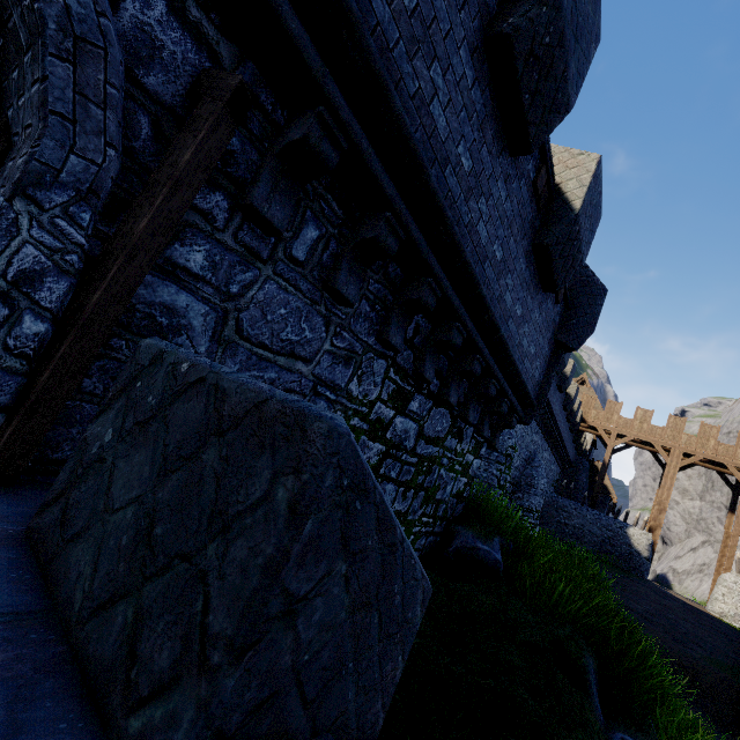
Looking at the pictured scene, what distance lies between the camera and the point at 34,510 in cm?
179

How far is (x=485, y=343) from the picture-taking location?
5707 mm

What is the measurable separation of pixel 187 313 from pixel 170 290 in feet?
0.60

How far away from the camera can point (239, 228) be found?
2.64 metres

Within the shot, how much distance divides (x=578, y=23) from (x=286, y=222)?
4020 millimetres

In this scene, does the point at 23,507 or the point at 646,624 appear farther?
the point at 646,624

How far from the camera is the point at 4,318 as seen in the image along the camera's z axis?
5.50 ft

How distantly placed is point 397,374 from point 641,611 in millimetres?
18655

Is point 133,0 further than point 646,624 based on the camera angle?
No

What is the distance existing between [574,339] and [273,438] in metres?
8.92

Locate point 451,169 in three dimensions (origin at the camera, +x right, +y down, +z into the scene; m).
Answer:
(0.81, -1.98, 3.66)

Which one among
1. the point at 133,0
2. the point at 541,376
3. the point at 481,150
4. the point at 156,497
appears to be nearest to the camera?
the point at 156,497

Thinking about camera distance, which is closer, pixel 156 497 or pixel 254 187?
pixel 156 497

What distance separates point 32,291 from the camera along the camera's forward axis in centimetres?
173

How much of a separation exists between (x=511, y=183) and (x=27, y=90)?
472cm

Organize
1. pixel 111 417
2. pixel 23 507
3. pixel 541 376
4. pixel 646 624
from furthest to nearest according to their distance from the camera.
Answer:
pixel 646 624, pixel 541 376, pixel 23 507, pixel 111 417

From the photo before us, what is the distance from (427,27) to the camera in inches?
115

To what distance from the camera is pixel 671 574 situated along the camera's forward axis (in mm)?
49594

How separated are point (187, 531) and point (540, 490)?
2608cm

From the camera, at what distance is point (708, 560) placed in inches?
1849

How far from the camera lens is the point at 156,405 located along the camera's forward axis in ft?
4.82

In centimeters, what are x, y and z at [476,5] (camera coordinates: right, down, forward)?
(97, -331, 336)

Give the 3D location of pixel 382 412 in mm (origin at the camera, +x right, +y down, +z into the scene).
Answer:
(151, 524, 4594)
